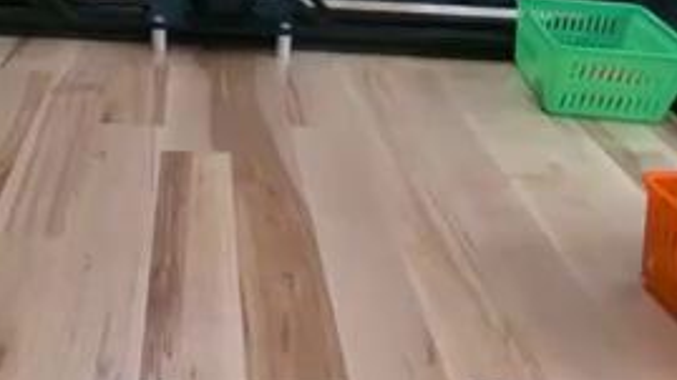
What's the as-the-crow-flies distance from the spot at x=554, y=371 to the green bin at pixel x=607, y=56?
Close to 33.9 centimetres.

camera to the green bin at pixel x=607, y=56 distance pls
Around 63.8 centimetres.

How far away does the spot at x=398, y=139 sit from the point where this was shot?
Somewhere near 58.5 centimetres.

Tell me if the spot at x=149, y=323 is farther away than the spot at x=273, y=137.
No

